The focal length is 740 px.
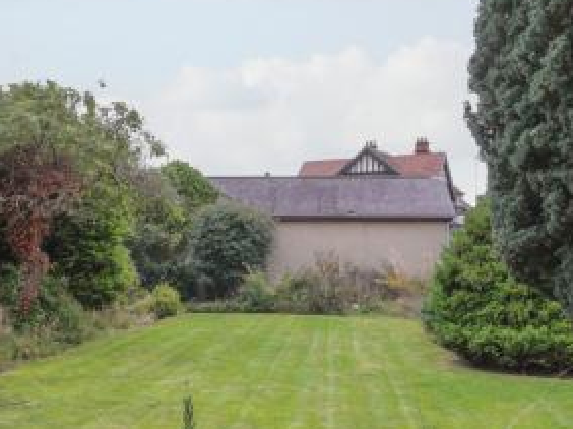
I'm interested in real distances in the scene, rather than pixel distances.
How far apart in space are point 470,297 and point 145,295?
31.7 feet

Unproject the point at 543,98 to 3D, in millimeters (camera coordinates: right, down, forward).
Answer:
(1223, -552, 3507)

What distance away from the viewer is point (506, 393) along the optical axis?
26.8ft

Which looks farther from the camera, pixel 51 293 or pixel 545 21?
pixel 51 293

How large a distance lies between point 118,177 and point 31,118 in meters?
2.13

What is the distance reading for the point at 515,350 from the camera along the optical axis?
9534mm

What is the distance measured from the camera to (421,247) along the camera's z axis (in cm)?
2538

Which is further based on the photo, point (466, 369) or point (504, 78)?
point (466, 369)

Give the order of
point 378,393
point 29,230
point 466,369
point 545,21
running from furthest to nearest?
point 29,230, point 466,369, point 378,393, point 545,21

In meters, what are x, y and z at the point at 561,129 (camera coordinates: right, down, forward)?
(1.30, -0.40, 3.48)

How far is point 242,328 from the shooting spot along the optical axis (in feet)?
48.8

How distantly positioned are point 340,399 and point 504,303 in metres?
3.19

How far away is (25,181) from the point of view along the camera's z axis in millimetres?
11739

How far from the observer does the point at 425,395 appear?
8129mm

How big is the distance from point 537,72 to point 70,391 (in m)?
6.40

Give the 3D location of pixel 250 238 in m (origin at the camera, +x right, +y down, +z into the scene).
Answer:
(-1.04, 0.71, 21.58)

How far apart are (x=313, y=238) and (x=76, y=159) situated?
49.1 ft

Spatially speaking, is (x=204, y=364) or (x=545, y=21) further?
(x=204, y=364)

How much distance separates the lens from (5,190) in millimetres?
11646

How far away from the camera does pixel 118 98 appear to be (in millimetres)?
12754

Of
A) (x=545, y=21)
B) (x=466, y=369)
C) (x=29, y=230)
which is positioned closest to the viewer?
(x=545, y=21)

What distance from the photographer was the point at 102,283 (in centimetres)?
1369

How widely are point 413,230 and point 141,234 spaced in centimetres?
1025
